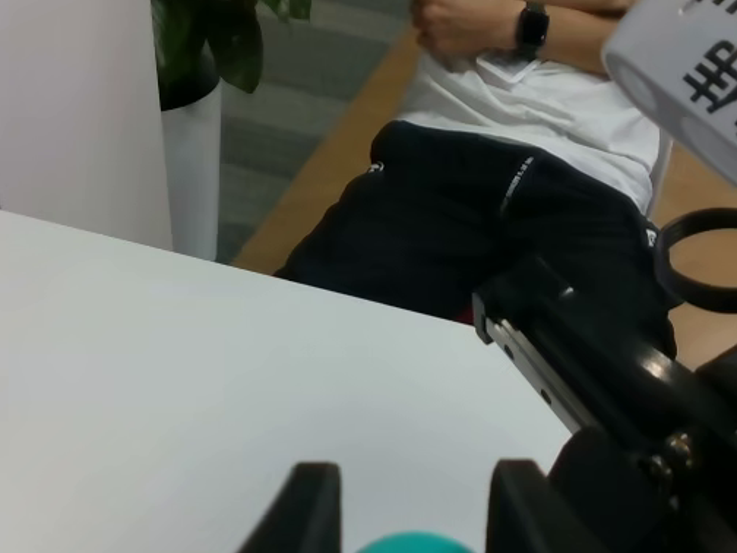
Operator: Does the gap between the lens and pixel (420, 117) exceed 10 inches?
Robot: Yes
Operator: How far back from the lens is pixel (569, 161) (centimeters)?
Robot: That's 87.5 centimeters.
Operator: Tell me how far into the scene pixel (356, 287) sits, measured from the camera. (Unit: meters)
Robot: 0.813 meters.
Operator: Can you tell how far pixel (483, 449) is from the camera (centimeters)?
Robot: Its depth is about 48.3 centimeters.
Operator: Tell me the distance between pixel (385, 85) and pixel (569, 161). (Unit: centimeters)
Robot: Looks like 113.6 centimeters.
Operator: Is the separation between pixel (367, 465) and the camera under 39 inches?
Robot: Yes
